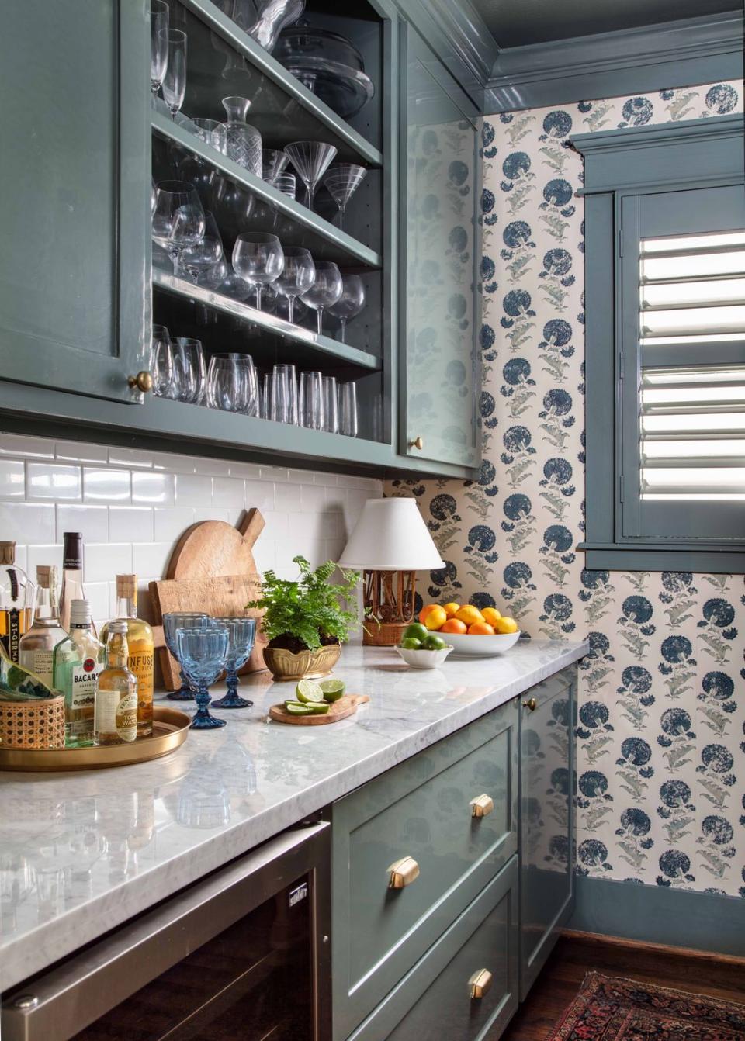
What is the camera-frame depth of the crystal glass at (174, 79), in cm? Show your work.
Edge pixels: (176, 29), (172, 118)
Physical size across the view ≈ 16.4 cm
Size in the image = √((176 − 172)² + (118 − 29)²) = 89 px
Focal length ≈ 930 px
Distance from the camera = focal length × physical size / size in the image = 930 × 16.4 / 89 = 171.4 cm
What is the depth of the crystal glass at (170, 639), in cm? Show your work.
Edge pixels: (185, 612), (185, 701)
Physical size across the view ≈ 17.1 cm
Size in the image = 701 − 612 = 89 px
Distance from the camera = focal length × physical size / size in the image = 930 × 17.1 / 89 = 178.7 cm
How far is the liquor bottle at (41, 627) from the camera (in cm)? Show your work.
Edge pixels: (55, 569), (32, 674)
Physical size across the view ≈ 16.3 cm
Size in the image = √((55 − 32)² + (674 − 569)²) = 107 px
Distance from the camera = focal length × physical size / size in the image = 930 × 16.3 / 107 = 141.7 cm
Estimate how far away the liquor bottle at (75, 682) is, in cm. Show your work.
Edge pixels: (84, 599), (70, 747)
Physical size across the view ≈ 22.2 cm
Size in the image = √((84 − 70)² + (747 − 599)²) = 149 px
Distance from the camera = focal length × physical size / size in the image = 930 × 22.2 / 149 = 138.6 cm
